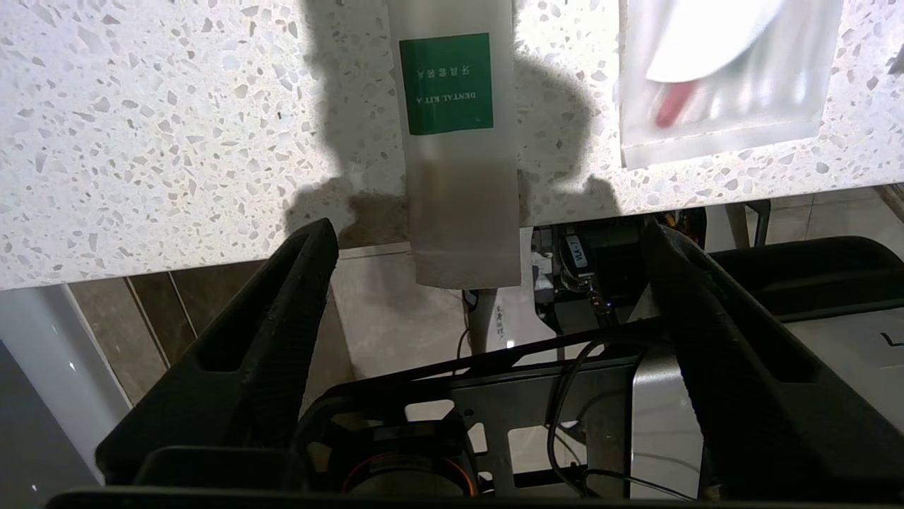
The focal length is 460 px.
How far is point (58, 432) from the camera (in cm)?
51.7
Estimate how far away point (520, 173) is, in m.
0.167
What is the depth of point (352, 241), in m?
0.177
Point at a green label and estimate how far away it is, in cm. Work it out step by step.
Location: (447, 78)
Edges: (405, 88), (491, 80)
Span in pixels = √((491 - 405)² + (88 - 80)²) = 86 px
True span ≈ 2.7 cm
Distance = focal length × true span / span in pixels = 460 × 2.7 / 86 = 14.4 cm
